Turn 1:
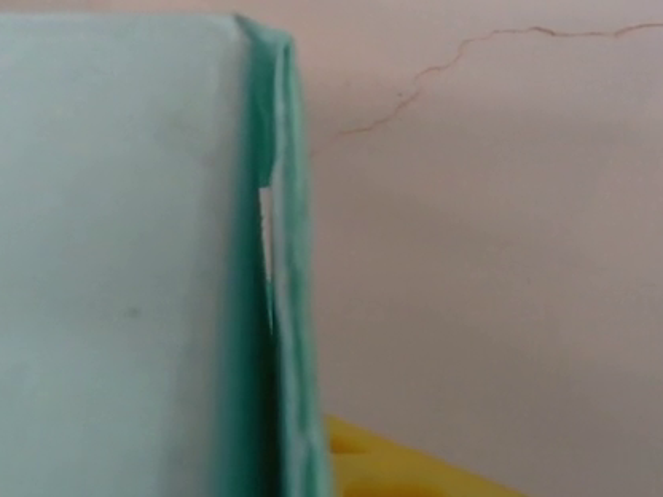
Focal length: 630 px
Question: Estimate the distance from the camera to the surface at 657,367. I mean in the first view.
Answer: 17.0 centimeters.

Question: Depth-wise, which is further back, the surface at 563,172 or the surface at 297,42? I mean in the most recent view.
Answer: The surface at 297,42.

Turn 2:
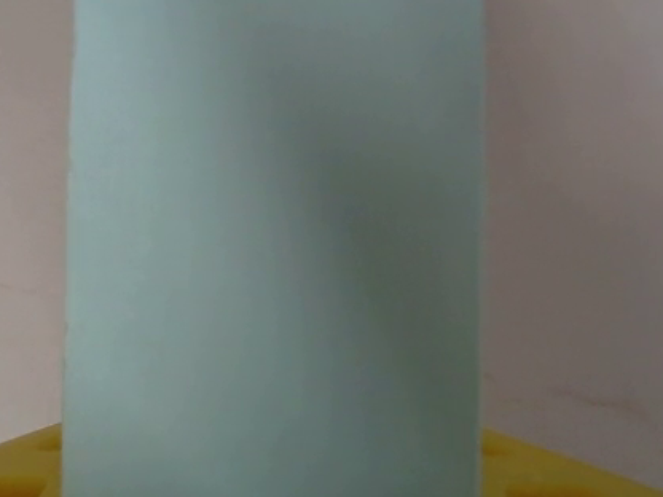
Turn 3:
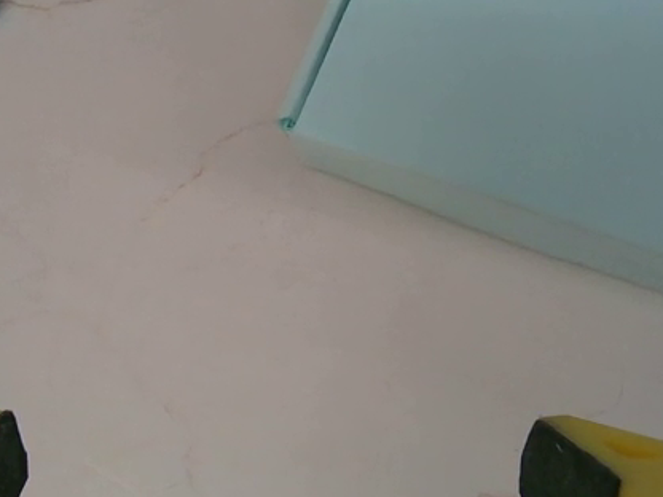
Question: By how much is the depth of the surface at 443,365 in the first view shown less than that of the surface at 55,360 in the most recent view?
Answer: 8.4 centimeters.

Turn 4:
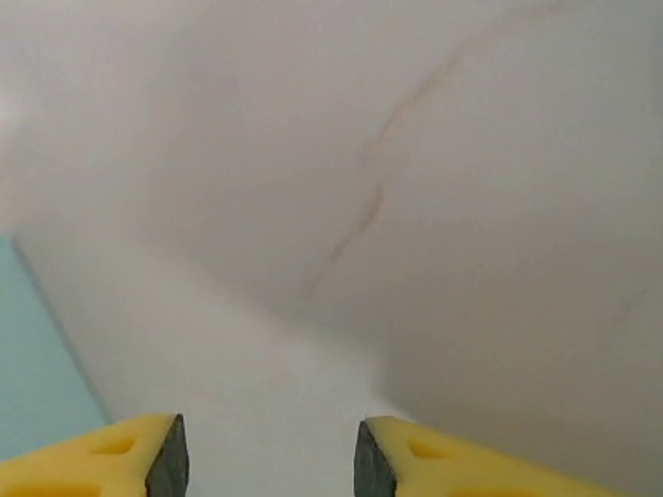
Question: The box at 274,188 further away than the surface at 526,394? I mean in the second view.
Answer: No.

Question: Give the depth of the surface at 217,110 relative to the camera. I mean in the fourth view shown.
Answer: 10.9 centimeters.

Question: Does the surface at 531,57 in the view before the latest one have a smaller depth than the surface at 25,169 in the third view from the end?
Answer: No.

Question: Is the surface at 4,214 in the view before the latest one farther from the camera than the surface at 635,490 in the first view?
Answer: Yes.

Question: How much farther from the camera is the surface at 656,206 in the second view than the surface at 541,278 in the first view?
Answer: 2.9 centimeters.

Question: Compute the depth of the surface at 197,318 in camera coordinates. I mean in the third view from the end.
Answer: 6.0 centimeters.

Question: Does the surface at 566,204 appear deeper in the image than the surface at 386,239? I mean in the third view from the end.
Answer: Yes.

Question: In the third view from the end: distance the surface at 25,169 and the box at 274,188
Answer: 11.3 centimeters.

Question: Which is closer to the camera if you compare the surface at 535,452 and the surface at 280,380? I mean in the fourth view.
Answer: The surface at 535,452.

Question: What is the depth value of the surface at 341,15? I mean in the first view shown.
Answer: 22.9 centimeters.

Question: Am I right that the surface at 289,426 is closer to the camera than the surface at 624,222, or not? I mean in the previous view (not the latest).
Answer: No.

